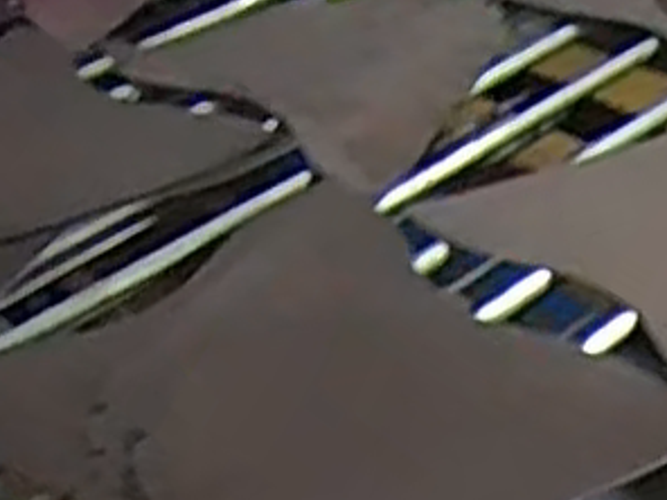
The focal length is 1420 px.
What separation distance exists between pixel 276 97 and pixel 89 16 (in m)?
0.281

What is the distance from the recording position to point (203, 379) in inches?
27.41

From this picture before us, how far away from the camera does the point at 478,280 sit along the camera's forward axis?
75.4 centimetres

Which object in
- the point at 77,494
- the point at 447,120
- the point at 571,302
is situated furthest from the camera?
the point at 447,120

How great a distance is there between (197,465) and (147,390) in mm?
65

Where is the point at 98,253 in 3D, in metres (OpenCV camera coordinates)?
(-0.129, 0.002, 0.792)

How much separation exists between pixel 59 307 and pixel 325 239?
0.146 meters

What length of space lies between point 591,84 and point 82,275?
0.350 meters

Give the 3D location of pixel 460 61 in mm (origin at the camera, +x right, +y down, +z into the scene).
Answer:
(84, -124, 934)

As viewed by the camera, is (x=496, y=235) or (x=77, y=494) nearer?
(x=77, y=494)

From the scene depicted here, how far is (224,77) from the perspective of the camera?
3.159 feet

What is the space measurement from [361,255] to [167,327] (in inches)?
4.39

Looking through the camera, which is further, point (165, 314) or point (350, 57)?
point (350, 57)

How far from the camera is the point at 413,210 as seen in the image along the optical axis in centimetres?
81.4

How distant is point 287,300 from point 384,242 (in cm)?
7.3

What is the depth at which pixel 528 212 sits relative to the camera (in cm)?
80.6

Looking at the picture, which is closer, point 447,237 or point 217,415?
point 217,415

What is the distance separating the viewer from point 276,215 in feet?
2.658

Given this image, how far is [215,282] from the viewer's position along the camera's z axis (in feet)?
2.483

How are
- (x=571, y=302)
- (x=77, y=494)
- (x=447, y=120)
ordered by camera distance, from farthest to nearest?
(x=447, y=120)
(x=571, y=302)
(x=77, y=494)

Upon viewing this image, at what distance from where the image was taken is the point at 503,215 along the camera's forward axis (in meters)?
0.804

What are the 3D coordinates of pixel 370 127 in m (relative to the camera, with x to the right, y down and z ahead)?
(0.023, -0.076, 0.880)

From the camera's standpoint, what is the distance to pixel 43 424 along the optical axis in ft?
2.237
